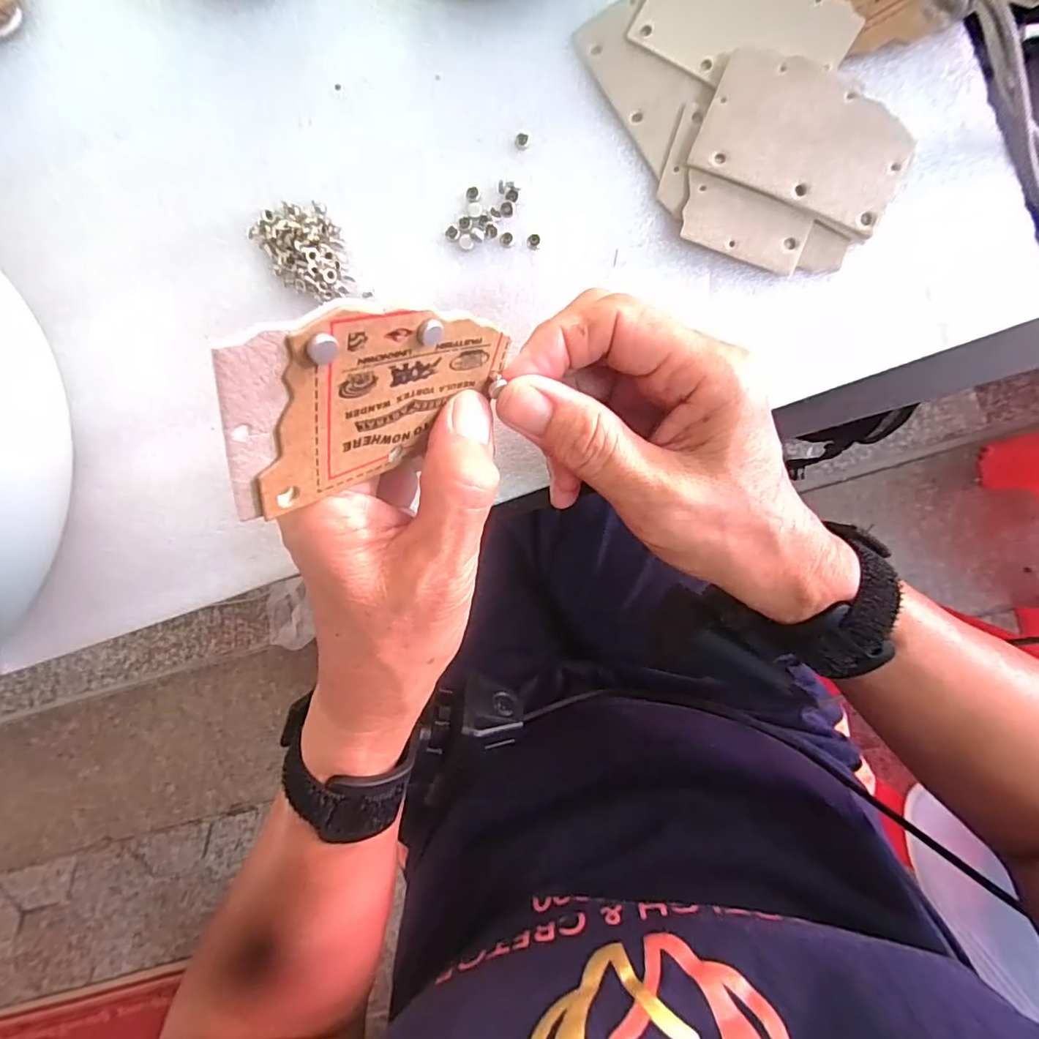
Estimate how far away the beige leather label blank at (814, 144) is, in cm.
22.3
